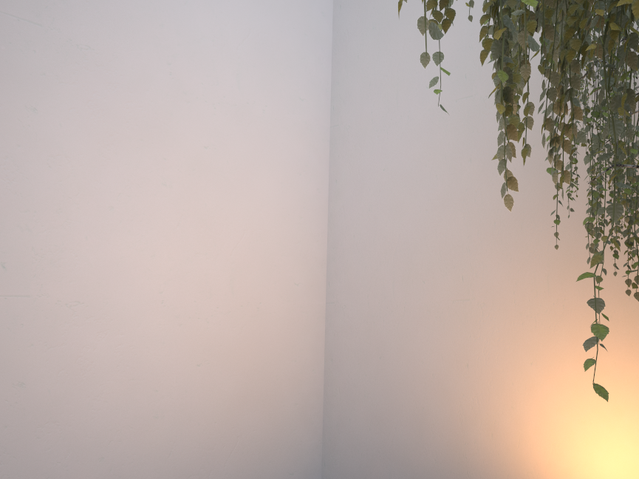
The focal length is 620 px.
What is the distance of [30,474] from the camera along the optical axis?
89.7 inches

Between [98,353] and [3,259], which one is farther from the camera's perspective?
[98,353]

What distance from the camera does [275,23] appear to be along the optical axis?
3.10 metres

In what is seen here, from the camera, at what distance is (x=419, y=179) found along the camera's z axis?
283 cm

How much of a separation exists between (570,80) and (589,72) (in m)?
0.46

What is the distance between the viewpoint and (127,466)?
2.48 m

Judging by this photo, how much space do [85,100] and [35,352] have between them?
2.82 feet

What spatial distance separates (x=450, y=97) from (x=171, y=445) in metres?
1.80

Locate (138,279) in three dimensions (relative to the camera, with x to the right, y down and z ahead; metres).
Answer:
(-0.63, 0.15, 2.57)

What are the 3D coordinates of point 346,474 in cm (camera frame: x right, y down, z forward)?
(13, 111, 296)

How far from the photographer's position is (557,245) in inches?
55.2

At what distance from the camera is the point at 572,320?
221cm

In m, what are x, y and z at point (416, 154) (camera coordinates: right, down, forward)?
(0.42, -0.39, 2.86)

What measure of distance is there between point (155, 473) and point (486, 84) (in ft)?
6.54

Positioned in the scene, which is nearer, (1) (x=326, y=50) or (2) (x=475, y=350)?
(2) (x=475, y=350)

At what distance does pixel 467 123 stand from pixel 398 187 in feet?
1.46

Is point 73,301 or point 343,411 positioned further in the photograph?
point 343,411

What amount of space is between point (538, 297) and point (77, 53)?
184cm

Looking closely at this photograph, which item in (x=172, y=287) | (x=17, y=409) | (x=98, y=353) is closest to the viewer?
(x=17, y=409)

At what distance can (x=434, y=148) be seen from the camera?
2.79 metres

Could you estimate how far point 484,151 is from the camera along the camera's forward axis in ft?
8.51

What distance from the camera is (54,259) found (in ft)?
7.84

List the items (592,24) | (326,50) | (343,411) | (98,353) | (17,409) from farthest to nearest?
(326,50)
(343,411)
(98,353)
(17,409)
(592,24)
